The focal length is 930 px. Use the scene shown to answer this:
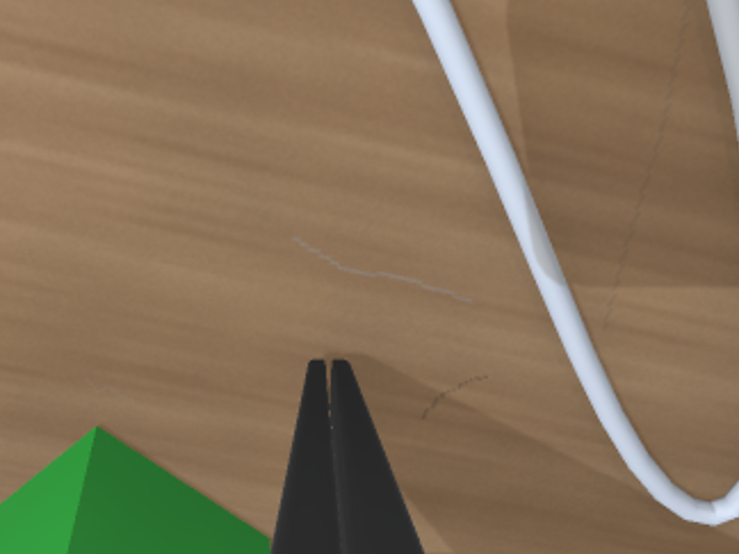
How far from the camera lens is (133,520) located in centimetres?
14.2

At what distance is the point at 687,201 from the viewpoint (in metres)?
0.131

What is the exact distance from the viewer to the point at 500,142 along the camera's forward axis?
0.119 meters

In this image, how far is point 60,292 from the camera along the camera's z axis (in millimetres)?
132

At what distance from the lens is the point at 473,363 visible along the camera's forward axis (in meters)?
0.146

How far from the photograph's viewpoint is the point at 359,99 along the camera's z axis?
0.387ft

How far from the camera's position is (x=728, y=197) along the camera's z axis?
0.131 m
